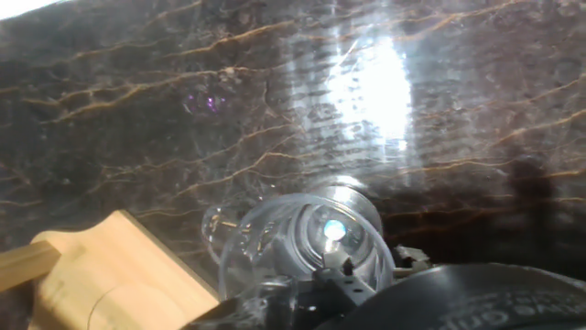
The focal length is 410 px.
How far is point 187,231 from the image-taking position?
0.356 m

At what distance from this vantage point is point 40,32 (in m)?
0.368

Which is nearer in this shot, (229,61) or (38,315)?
(229,61)

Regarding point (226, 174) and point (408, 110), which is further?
point (226, 174)

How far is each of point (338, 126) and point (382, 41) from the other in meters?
0.073

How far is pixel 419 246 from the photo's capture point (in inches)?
12.72

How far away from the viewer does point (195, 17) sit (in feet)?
1.127

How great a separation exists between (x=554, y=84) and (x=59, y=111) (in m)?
0.403

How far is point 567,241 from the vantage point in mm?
305

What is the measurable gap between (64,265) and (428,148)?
0.325m

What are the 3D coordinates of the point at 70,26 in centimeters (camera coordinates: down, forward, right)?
(-12.4, 36.3, -20.0)

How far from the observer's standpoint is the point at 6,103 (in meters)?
0.378

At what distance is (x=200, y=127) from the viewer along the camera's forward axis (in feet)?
1.142

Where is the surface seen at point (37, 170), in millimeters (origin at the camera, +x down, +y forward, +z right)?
(2, 376, -237)

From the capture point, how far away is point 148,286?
356 mm

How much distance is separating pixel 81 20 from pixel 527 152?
0.379 meters

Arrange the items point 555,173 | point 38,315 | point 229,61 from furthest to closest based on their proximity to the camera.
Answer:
1. point 38,315
2. point 229,61
3. point 555,173

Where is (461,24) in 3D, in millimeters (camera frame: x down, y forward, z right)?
(-106, 307, 119)

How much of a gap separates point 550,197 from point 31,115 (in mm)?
436

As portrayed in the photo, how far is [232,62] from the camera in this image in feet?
1.116

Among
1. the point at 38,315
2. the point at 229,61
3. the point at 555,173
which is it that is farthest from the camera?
the point at 38,315

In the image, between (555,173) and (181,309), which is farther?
(181,309)

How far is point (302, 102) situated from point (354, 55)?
54 mm
